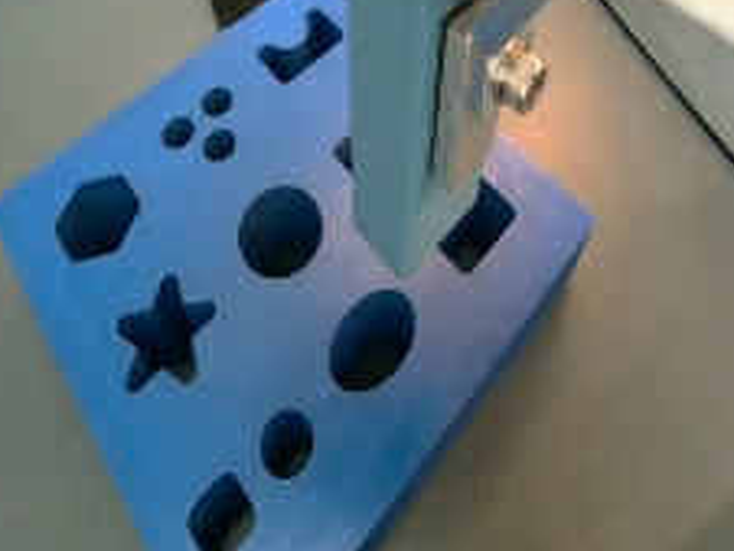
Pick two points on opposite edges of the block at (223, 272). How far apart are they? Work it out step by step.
True span ≈ 23.2 cm
Edges: (80, 143), (434, 461)
Apparent span = √((434 - 80)² + (461 - 143)²) = 476 px
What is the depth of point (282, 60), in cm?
32.7
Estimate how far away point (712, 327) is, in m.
0.294
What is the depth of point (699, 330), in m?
0.292
